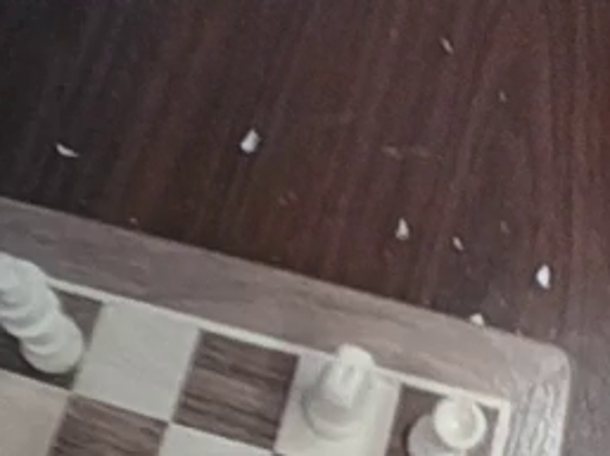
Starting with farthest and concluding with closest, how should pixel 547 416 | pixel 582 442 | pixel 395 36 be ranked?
pixel 395 36
pixel 582 442
pixel 547 416

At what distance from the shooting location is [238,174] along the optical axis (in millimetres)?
287

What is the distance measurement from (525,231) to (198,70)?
13.9 cm

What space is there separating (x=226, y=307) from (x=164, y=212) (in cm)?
5.7

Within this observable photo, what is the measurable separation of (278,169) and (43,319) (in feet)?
0.385

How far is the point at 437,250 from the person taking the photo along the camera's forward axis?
0.913 ft

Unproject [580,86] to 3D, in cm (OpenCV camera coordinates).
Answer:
(11.5, -6.0, 31.8)

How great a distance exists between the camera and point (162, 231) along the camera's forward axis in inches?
10.82

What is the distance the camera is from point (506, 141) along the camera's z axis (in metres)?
0.302

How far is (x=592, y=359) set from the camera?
0.263 meters

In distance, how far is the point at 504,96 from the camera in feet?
1.025

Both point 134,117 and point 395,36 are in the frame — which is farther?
point 395,36

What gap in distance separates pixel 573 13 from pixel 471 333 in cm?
17.6

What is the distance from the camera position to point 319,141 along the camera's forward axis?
296 millimetres

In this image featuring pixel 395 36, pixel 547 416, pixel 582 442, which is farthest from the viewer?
pixel 395 36

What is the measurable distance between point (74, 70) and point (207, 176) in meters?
0.075

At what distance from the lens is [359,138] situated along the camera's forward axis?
29.8cm

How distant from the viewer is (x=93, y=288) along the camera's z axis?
23.7cm

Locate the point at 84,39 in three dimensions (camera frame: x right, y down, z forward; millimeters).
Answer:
(-89, -78, 314)

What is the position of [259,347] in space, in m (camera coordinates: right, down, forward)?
(-0.013, 0.035, 0.232)

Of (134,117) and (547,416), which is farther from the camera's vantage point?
(134,117)

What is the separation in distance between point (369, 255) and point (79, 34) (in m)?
0.150
